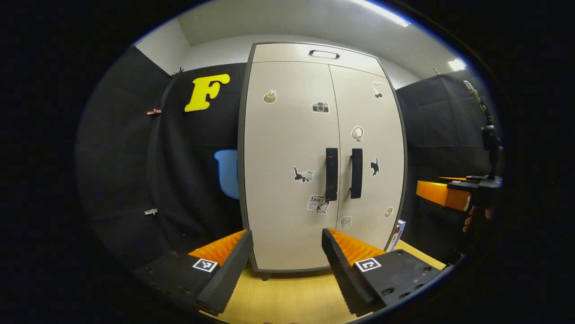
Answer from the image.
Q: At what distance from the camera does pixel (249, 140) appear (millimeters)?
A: 352
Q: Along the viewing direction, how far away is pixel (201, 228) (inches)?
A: 28.5
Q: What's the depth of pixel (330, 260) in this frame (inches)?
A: 3.8
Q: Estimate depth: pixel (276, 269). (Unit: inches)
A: 14.9
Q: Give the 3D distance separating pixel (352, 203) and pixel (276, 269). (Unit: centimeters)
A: 36.9
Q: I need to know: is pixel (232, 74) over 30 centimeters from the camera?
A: Yes.
